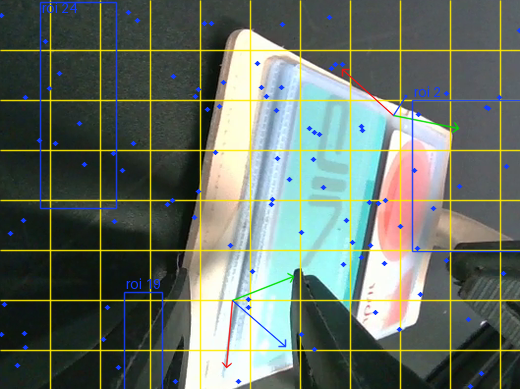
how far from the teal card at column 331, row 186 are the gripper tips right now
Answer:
4.9 centimeters, roughly.
